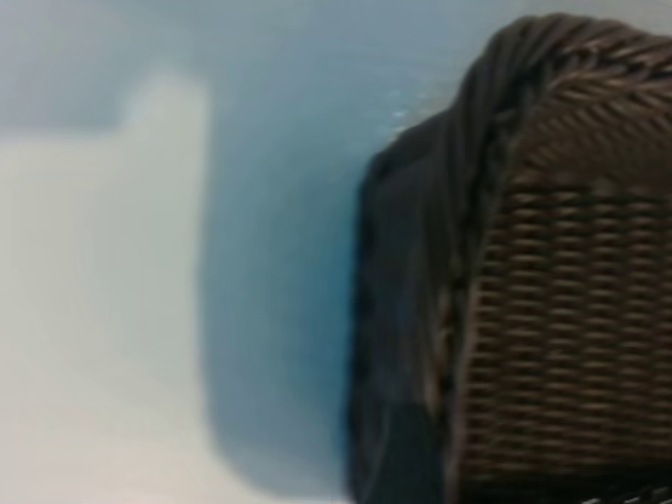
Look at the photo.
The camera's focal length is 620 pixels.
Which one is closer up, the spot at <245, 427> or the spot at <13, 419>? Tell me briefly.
Looks like the spot at <13, 419>.
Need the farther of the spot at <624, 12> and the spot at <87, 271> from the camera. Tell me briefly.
the spot at <624, 12>
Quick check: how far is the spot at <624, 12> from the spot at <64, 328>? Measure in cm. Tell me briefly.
Around 26.1 cm, point to point.
